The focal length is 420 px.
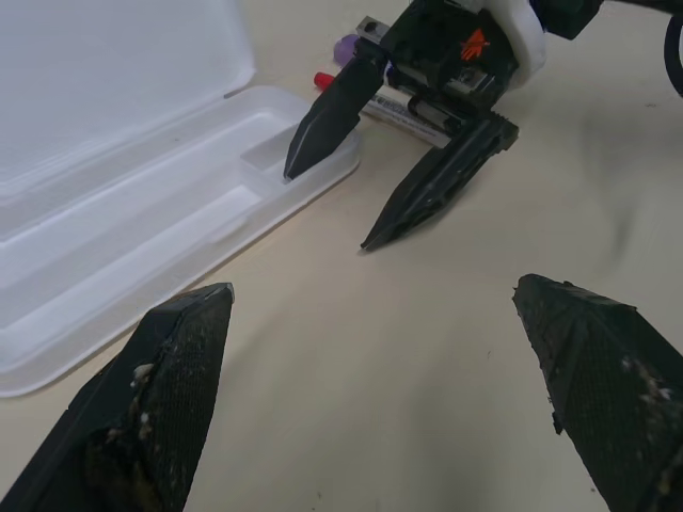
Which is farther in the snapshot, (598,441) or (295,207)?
(295,207)

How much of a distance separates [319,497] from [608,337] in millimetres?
97

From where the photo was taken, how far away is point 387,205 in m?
0.193

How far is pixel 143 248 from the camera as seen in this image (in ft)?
0.662

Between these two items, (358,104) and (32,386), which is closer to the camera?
(32,386)

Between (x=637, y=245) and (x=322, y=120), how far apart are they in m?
0.168

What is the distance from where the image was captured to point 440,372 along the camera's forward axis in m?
0.154

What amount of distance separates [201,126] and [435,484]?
0.786ft

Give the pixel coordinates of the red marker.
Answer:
(322,80)

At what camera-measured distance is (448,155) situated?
183 millimetres

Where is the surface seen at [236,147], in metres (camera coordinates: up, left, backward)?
(0.066, 0.063, -0.253)

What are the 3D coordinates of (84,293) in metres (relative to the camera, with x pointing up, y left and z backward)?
(-0.016, 0.113, -0.183)

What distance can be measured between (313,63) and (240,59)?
0.202ft

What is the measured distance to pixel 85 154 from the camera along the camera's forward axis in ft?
0.811

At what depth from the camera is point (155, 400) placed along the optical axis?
0.062 meters

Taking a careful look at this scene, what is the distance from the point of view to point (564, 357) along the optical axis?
0.082 metres

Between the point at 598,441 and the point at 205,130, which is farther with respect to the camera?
the point at 205,130

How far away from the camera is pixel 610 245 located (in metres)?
0.201
